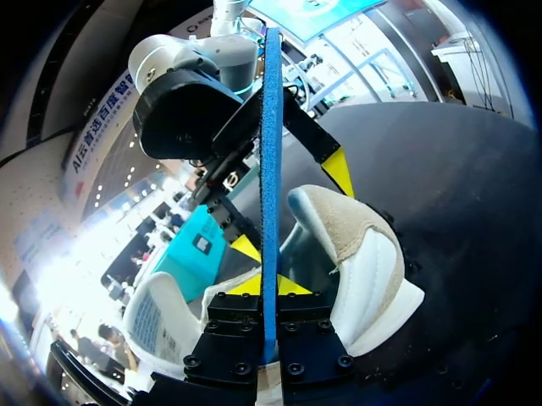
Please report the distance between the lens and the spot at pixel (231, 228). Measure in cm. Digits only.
15.8
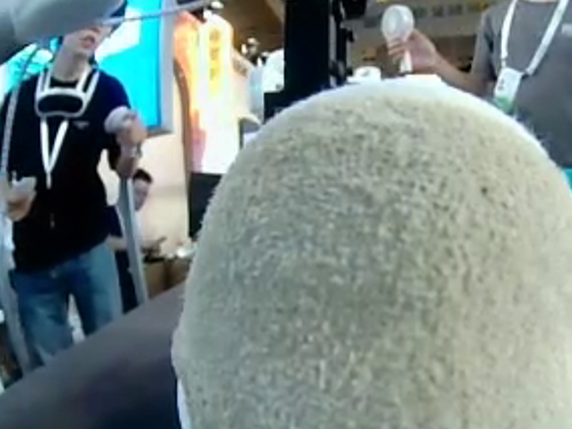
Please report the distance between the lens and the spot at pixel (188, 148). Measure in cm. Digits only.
457.8
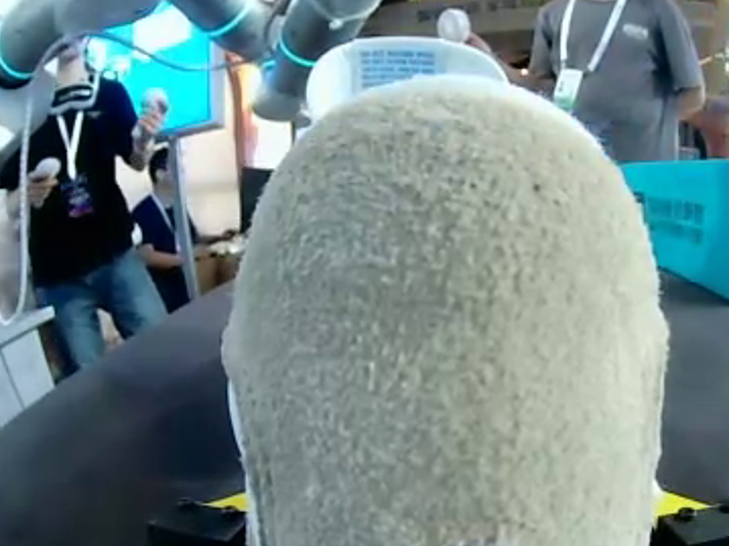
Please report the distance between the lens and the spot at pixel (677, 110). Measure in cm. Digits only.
90.9
